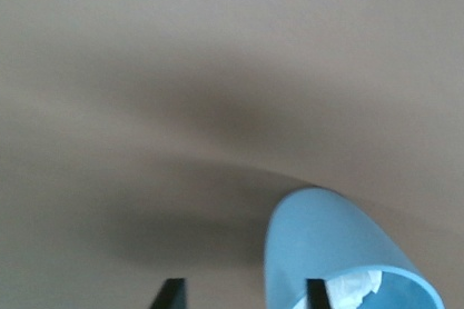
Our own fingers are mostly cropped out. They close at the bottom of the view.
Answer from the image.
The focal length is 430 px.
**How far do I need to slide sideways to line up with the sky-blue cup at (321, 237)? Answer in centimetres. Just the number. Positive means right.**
+3.5

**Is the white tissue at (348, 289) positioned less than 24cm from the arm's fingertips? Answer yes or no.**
yes

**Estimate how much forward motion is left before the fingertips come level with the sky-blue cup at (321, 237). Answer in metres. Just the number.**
0.050

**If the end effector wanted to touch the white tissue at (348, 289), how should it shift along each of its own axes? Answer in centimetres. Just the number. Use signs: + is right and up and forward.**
+5.4, -2.9, +7.5

